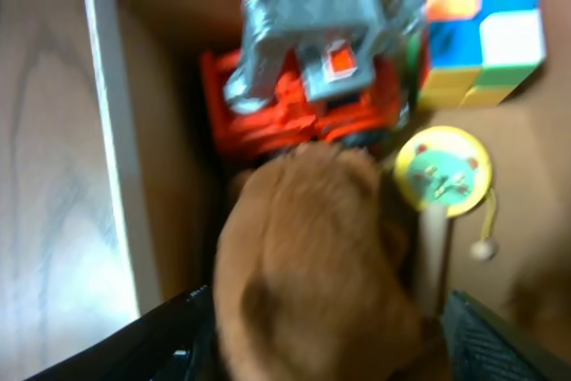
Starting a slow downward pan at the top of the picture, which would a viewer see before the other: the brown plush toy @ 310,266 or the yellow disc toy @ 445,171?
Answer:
the yellow disc toy
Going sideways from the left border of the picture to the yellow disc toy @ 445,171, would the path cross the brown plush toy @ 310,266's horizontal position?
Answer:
yes
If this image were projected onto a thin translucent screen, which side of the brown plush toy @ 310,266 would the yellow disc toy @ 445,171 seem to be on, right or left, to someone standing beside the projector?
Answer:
right
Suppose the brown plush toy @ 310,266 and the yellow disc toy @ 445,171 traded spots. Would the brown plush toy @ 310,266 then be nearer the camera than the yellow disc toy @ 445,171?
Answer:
no
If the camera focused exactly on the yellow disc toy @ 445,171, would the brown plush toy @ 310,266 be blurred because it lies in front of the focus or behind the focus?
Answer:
in front of the focus
